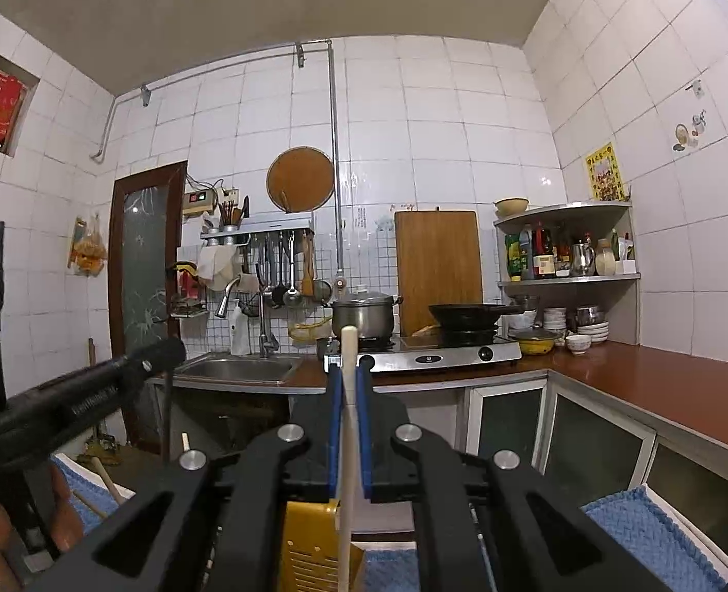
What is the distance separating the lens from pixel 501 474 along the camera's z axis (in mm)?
65

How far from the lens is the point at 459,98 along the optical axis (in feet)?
5.111

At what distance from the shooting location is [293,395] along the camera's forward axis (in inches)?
38.85

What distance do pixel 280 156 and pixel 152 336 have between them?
1.307 metres

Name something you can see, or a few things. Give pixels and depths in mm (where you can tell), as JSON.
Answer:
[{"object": "cream-handled utensil", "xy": [346, 466], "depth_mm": 109}, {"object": "blue mat", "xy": [645, 533]}, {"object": "yellow utensil holder", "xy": [315, 559], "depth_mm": 181}, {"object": "brown countertop", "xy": [656, 383]}]

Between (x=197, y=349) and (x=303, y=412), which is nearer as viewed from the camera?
(x=303, y=412)

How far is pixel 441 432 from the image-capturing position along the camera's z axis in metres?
1.047

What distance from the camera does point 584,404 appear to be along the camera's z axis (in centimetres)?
73.4

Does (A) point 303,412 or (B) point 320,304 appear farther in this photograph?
(B) point 320,304

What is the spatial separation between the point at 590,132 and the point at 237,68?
215.2 centimetres

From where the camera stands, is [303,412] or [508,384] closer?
[303,412]

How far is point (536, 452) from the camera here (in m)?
0.971

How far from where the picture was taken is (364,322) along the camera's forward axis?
1.168m

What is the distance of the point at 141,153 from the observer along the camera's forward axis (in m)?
1.581

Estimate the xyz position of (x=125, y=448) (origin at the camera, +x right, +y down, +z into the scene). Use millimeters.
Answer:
(-1664, 1103, 1579)

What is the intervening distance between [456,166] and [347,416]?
169.8cm

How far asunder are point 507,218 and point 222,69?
78.49 inches

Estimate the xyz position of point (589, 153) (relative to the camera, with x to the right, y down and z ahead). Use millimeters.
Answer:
(1210, -739, 1246)
